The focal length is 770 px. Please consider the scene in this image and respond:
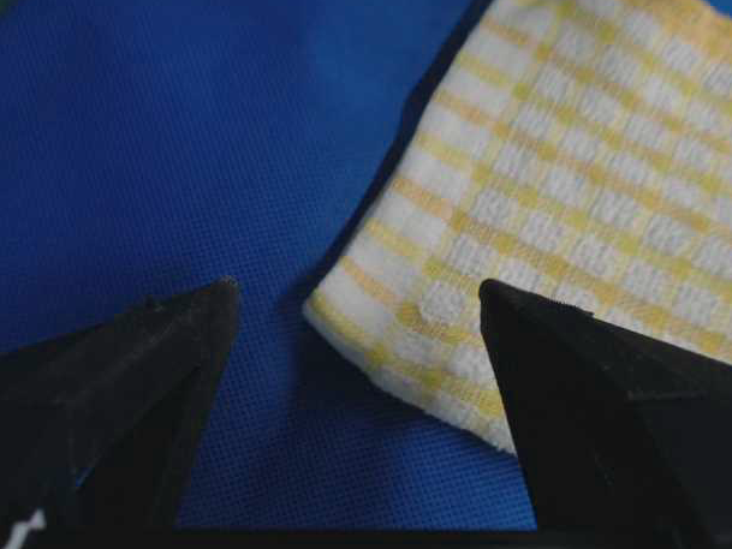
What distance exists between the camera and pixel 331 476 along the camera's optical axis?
17.8 centimetres

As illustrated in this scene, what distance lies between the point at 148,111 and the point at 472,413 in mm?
117

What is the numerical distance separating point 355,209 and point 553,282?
2.11 inches

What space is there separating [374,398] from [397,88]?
0.281ft

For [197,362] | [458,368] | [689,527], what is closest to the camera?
[689,527]

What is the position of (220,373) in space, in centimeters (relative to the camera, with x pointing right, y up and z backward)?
(-3.0, -2.0, -15.5)

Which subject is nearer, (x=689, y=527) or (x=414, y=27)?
(x=689, y=527)

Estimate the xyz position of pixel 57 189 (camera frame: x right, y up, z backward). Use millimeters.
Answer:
(-81, 22, -199)

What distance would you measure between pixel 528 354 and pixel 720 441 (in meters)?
0.044

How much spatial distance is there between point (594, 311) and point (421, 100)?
74 mm

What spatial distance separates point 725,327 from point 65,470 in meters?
0.155

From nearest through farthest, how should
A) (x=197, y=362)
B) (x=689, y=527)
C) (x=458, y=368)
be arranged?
(x=689, y=527)
(x=197, y=362)
(x=458, y=368)

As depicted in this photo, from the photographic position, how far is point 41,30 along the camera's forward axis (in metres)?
0.214

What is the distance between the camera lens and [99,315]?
0.618 feet

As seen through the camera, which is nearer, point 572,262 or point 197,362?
point 197,362

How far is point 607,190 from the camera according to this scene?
0.198 meters

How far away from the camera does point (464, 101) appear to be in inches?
8.05

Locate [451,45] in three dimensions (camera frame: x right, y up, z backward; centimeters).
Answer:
(2.4, 6.5, -21.6)

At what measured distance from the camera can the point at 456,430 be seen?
0.597ft

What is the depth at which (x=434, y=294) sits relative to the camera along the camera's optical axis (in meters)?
0.187

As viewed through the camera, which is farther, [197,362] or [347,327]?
[347,327]

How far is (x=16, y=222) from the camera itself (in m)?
0.196

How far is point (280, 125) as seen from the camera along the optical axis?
20.5 cm
